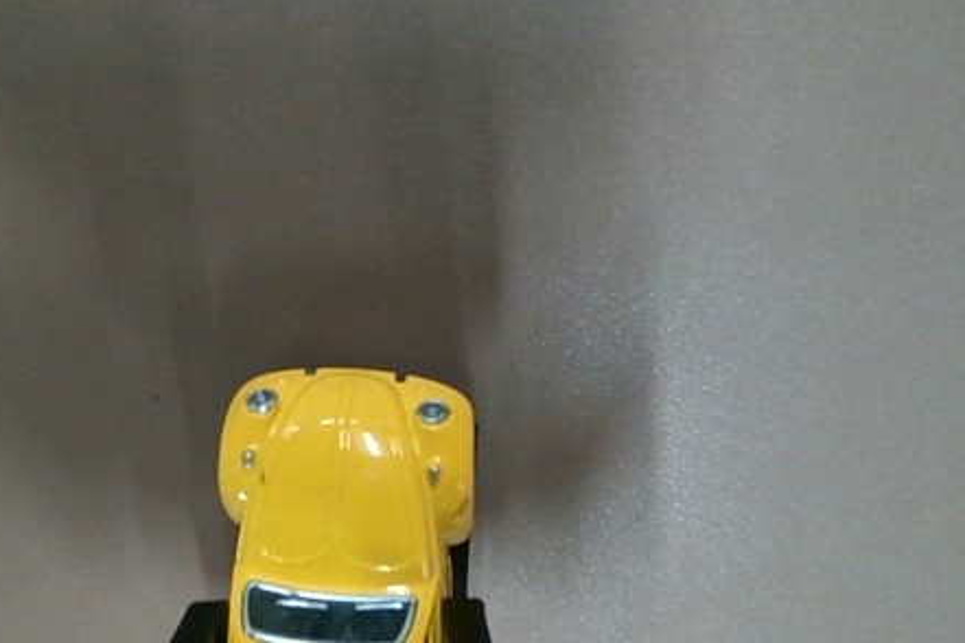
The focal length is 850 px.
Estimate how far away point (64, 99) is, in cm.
16.6
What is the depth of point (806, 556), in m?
0.169
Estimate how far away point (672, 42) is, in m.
0.155
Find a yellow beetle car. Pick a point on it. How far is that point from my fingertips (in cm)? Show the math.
Where the fingertips would meet: at (337, 639), depth ≈ 16.4 cm
Yellow beetle car: at (340, 615), depth ≈ 12.9 cm
Forward = object depth − fingertip depth = 12.9 − 16.4 = -3.5 cm
Right of the fingertips ≈ 0.3 cm
Down from the fingertips ≈ -1.6 cm
Distance = √(forward² + right² + down²) = √((-3.5)² + 0.3² + (-1.6)²) = 3.9 cm
